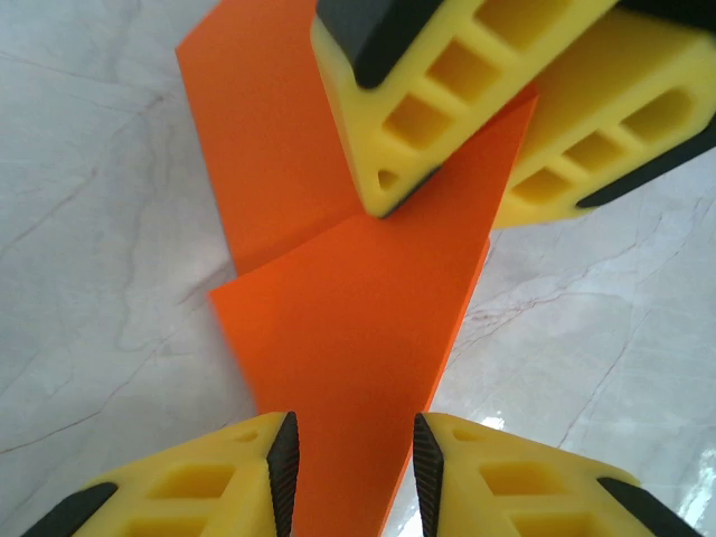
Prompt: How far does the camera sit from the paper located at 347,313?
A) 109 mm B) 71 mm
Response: A) 109 mm

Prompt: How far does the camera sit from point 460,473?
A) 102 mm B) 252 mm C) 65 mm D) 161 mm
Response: C) 65 mm

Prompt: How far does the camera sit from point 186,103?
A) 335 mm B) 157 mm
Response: B) 157 mm

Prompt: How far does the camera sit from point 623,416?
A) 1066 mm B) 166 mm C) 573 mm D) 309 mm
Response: B) 166 mm

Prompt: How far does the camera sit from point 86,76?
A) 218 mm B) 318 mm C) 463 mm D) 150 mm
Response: D) 150 mm

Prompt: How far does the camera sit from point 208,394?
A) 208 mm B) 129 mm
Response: B) 129 mm

